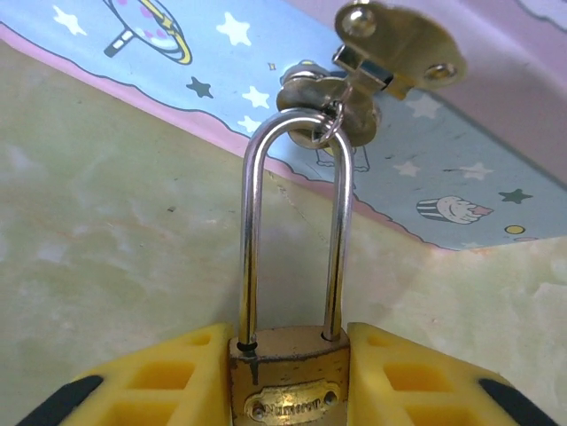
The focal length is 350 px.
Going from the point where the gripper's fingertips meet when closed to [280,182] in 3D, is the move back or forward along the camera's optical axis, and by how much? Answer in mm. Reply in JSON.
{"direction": "forward", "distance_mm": 18}

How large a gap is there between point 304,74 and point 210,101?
0.100 feet

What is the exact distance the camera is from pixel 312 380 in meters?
0.076

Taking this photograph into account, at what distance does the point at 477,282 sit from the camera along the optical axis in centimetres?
13.8

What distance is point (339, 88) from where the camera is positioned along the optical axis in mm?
65

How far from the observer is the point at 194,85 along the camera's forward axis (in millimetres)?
83

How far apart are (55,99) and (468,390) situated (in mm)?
116

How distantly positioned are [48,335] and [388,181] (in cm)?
9.3

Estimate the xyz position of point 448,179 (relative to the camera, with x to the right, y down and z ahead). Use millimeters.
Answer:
(40, -8, 84)

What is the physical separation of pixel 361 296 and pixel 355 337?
0.112 ft

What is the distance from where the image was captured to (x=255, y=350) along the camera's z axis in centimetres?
7.7

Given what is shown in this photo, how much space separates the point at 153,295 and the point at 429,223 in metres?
0.086

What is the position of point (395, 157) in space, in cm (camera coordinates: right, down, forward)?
(2.6, -1.3, 8.2)

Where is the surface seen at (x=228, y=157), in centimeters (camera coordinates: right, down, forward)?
(-1.7, -1.7, 10.8)

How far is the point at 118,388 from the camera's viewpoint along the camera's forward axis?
62 millimetres

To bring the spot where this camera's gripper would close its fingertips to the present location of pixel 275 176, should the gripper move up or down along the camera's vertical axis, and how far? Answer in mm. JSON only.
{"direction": "up", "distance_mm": 42}

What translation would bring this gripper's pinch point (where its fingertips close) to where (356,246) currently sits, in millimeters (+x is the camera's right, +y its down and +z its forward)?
(24, -18, 24)

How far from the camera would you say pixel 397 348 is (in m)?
0.076

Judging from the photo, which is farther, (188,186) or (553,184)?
(188,186)

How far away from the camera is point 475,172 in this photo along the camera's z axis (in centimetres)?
7.8

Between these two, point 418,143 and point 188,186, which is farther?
point 188,186

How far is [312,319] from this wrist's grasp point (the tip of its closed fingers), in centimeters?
1.5

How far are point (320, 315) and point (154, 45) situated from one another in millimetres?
86

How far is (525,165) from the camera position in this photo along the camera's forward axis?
7.2 cm

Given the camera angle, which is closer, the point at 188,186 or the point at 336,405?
the point at 336,405
